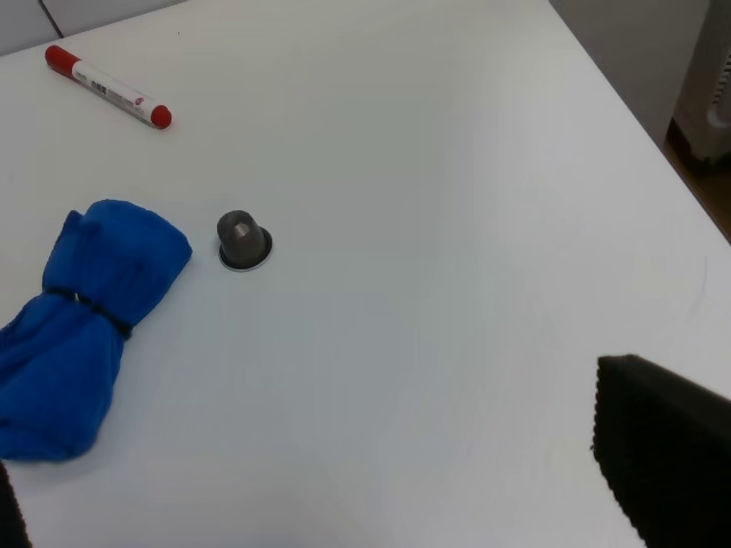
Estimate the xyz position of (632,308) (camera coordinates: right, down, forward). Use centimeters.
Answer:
(16.5, 2.1, 43.9)

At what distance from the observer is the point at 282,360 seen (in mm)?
434

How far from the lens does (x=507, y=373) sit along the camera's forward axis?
417mm

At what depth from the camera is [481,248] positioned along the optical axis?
1.562 ft

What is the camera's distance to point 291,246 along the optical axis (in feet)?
1.610

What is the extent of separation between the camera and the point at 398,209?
0.504 m

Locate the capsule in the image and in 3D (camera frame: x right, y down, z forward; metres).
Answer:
[242,240], at (-0.085, -0.023, 0.472)

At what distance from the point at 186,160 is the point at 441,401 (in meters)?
0.286

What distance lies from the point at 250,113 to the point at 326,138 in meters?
0.073

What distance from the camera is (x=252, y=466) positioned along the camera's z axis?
39.4 centimetres

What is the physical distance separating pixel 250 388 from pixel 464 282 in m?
0.154

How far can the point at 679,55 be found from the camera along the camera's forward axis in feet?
3.583

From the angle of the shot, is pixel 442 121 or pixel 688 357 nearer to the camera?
pixel 688 357

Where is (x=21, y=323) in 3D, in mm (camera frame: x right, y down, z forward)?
(-202, 28, 410)

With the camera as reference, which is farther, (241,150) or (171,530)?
(241,150)

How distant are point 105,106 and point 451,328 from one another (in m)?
0.368

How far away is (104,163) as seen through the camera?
0.555 meters
